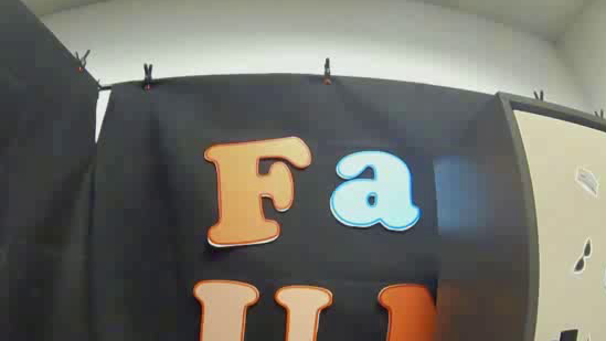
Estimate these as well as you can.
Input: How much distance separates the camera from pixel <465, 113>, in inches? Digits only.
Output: 44.3
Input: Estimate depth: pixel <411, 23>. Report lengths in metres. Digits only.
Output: 1.920
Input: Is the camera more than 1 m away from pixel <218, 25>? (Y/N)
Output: Y
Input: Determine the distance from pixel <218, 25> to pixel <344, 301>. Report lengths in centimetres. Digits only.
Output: 173.1
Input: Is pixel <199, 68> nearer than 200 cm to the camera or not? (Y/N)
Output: Y
